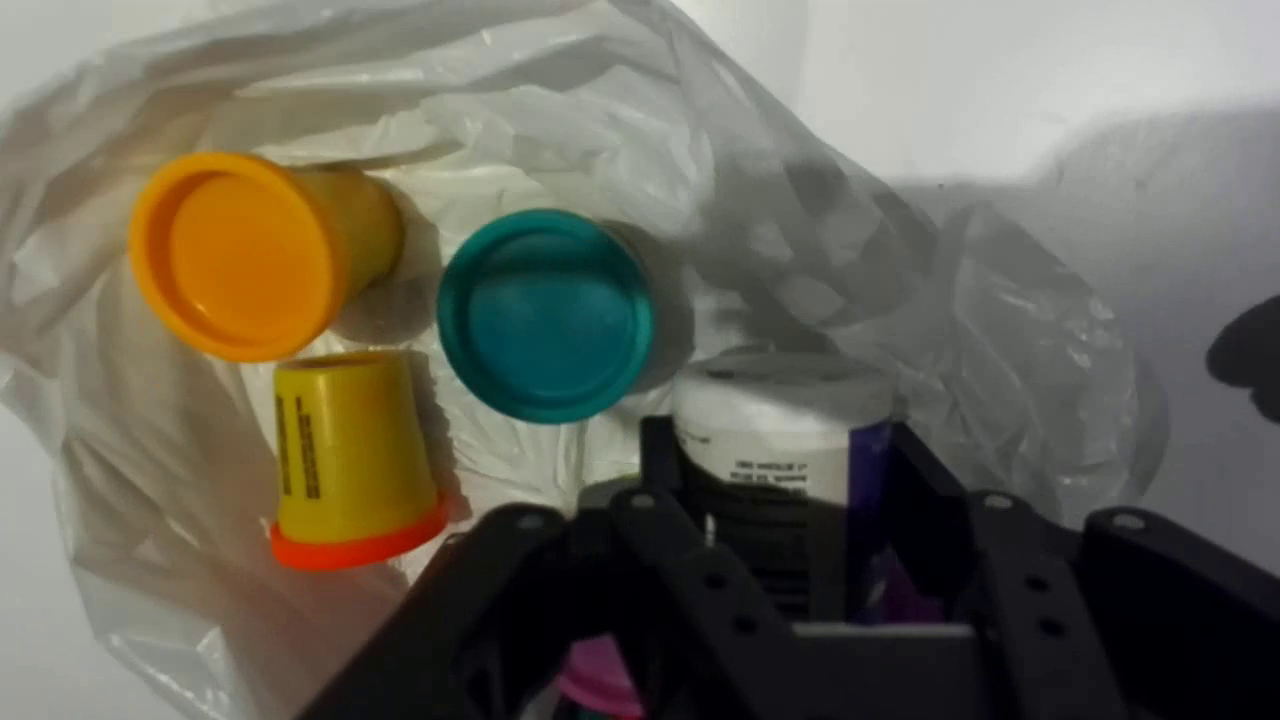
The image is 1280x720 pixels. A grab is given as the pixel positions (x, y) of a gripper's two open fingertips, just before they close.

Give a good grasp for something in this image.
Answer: [[459, 202], [669, 379]]

